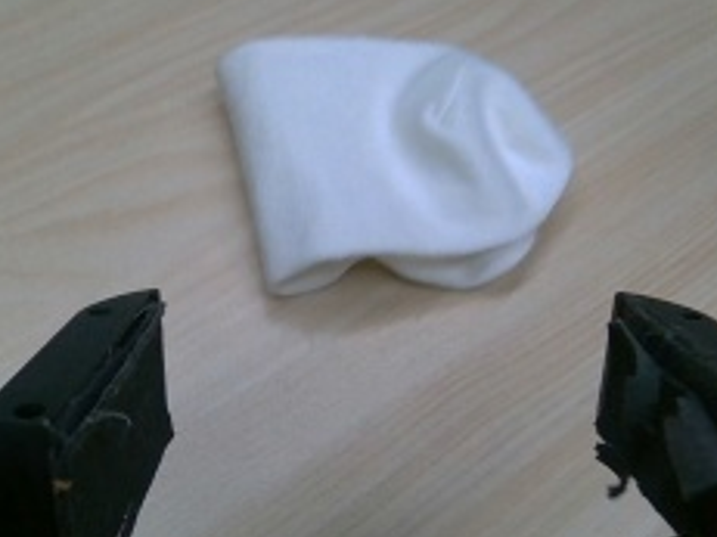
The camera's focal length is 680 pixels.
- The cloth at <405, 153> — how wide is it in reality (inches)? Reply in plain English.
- The breadth of the cloth at <405, 153> is about 3.6in.
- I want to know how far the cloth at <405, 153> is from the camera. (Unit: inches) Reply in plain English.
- Looking through the camera, the cloth at <405, 153> is about 7.1in away.
